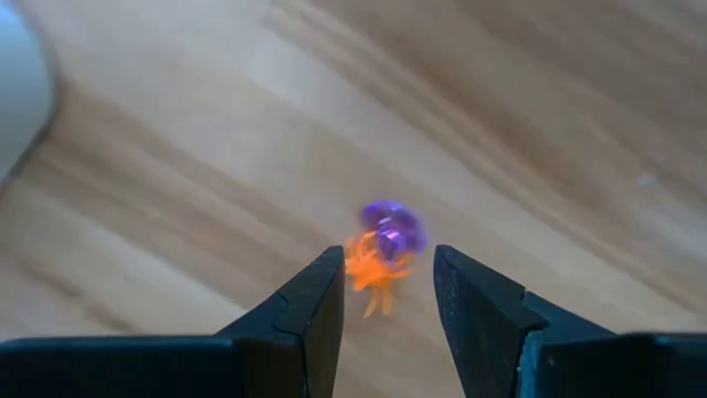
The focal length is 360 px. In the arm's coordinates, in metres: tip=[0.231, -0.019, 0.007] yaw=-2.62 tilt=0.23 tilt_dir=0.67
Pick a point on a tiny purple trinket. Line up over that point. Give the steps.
Tiny purple trinket: at (389, 219)
Going straight down, the gripper lands at: (402, 233)
Error right in the image: about -0.004 m
Error up in the image: about 0.005 m
Image right, in the arm's axes = (cos(yaw), sin(yaw)) = (cos(-2.62), sin(-2.62)) = (-0.867, -0.498)
Image up, in the arm's axes = (-sin(yaw), cos(yaw)) = (0.498, -0.867)
Move = error right * image right + error up * image up = -0.004 * (-0.867, -0.498) + 0.005 * (0.498, -0.867) = (0.006, -0.002) m
New position = tip + move = (0.231, -0.019) + (0.006, -0.002) = (0.237, -0.021) m
Distance to move = sqrt(0.006^2 + (-0.002)^2) = 0.006 m
Lined up before the move (within 0.02 m)? 0.006 < 0.02, so yes
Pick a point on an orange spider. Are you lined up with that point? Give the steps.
Orange spider: at (371, 271)
Going straight down, the gripper lands at: (402, 233)
Error right in the image: about -0.010 m
Error up in the image: about -0.017 m
Image right, in the arm's axes = (cos(yaw), sin(yaw)) = (cos(-2.62), sin(-2.62)) = (-0.867, -0.498)
Image up, in the arm's axes = (-sin(yaw), cos(yaw)) = (0.498, -0.867)
Move = error right * image right + error up * image up = -0.010 * (-0.867, -0.498) + (-0.017) * (0.498, -0.867) = (0.000, 0.020) m
New position = tip + move = (0.231, -0.019) + (0.000, 0.020) = (0.231, 0.001) m
Distance to move = sqrt(0.000^2 + 0.020^2) = 0.02000 m
Lined up (within 0.02 m)? 0.02000 >= 0.02, so no
